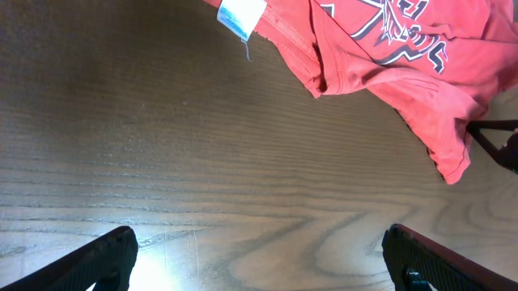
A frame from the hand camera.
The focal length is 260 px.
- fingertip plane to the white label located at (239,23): 6.7 in
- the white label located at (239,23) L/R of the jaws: Left
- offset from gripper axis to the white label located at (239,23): 0.7 in left and 2.7 in up
